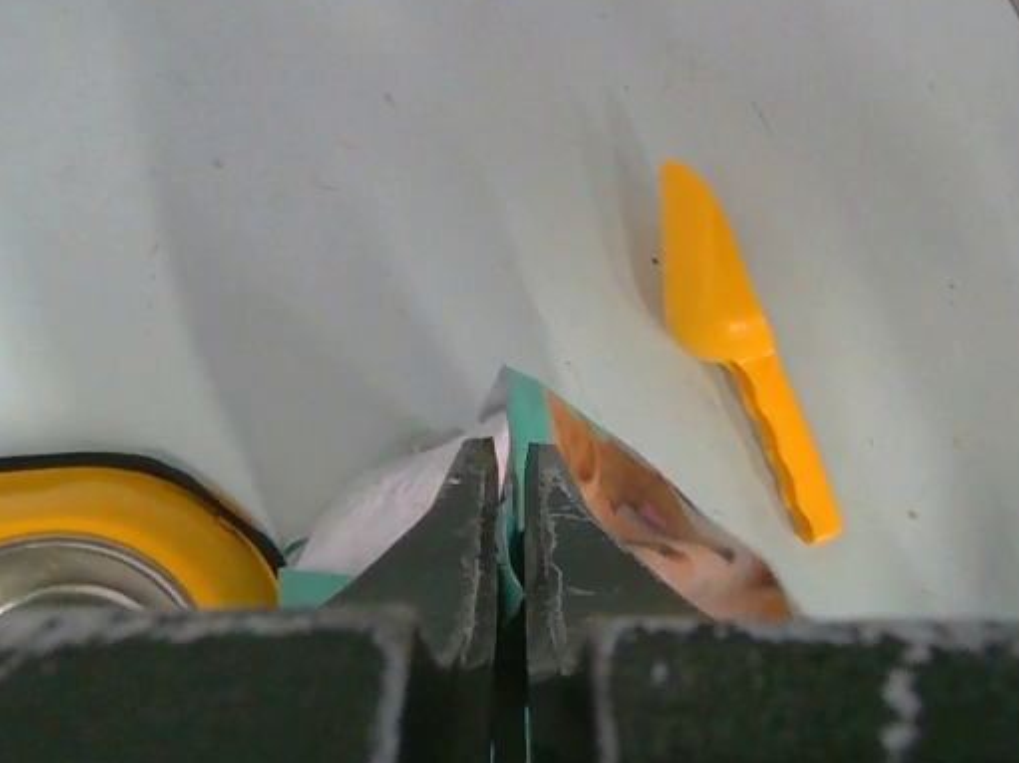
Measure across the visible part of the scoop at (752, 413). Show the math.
Physical size ≈ 21.7 cm
Edge pixels: (662, 186), (803, 539)
Apparent size = √((803 − 662)² + (539 − 186)²) = 380 px
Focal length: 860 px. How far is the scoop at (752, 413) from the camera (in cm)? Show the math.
Depth = focal length × physical size / apparent size = 860 × 21.7 / 380 = 49.1 cm
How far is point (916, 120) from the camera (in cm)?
59.1
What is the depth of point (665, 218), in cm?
48.4
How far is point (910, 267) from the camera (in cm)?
56.0
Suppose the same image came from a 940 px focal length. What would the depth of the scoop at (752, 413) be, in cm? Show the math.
Depth = focal length × physical size / apparent size = 940 × 21.7 / 380 = 53.7 cm
